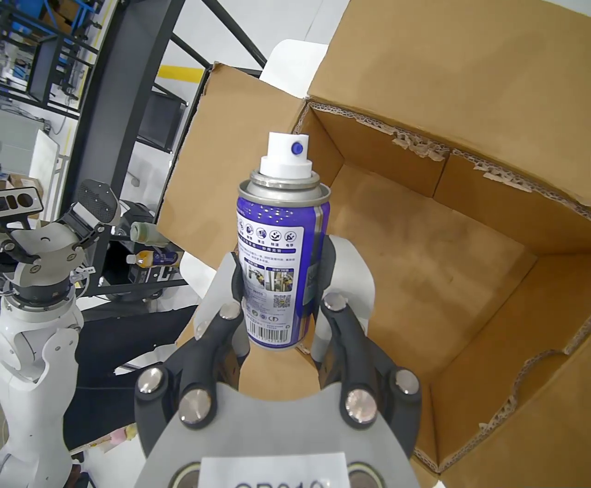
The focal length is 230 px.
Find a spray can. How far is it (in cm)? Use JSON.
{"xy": [281, 230], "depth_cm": 9.1}
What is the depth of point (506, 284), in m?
0.263
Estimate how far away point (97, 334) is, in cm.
64.8
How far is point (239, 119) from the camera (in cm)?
25.9
